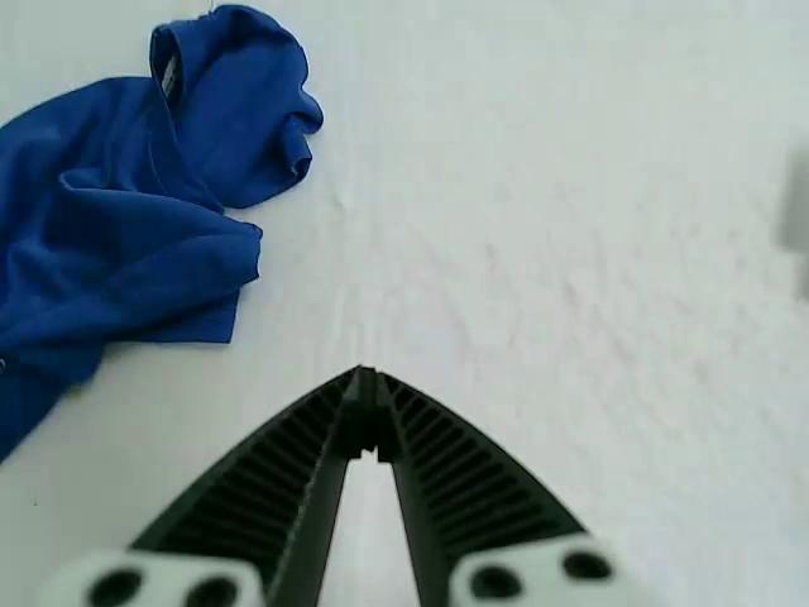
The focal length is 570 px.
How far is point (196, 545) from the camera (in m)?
0.080
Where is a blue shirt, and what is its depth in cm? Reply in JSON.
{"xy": [128, 228], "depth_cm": 27.7}
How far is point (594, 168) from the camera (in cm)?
28.6
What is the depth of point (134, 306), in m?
0.277
